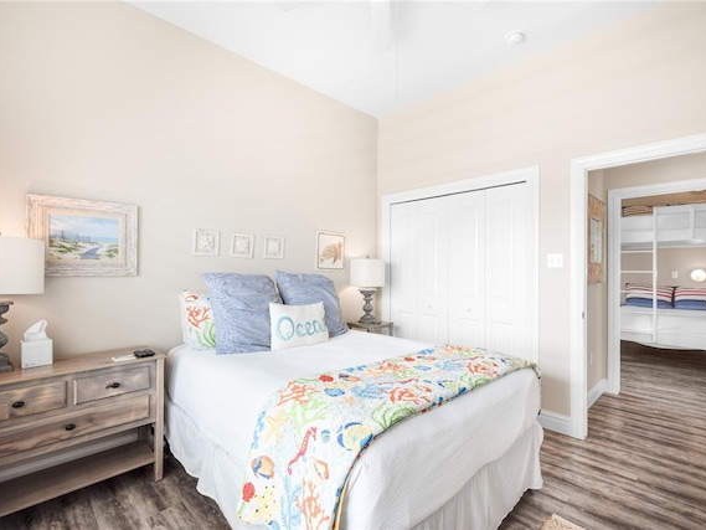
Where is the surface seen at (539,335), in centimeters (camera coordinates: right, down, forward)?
(153, 58, 296)

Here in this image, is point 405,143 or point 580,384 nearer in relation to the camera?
point 580,384

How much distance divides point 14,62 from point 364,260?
2.85 meters

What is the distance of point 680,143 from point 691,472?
2.10 meters

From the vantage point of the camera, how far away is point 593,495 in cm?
203

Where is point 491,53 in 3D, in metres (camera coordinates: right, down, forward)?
(1.14, -1.73, 2.96)

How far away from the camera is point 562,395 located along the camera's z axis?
285cm

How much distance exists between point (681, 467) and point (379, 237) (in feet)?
10.2

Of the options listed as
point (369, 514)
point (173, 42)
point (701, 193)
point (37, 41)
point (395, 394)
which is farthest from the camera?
point (701, 193)

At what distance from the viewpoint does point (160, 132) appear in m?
2.57

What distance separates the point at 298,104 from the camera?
343cm

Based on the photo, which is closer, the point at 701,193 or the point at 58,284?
the point at 58,284

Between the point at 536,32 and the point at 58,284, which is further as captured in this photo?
the point at 536,32

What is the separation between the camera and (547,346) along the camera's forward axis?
2.92 metres

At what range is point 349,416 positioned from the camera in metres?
1.27

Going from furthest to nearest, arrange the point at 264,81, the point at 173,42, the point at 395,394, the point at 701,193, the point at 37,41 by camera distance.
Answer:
the point at 701,193, the point at 264,81, the point at 173,42, the point at 37,41, the point at 395,394

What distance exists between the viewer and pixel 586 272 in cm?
276

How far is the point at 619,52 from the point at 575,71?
0.92 feet

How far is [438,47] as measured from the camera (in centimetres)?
288

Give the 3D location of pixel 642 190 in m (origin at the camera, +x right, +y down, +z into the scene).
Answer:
(2.95, -0.76, 3.66)

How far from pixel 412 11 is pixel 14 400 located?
3.17 meters

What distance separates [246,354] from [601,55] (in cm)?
329

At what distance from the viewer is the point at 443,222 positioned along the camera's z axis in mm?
3633
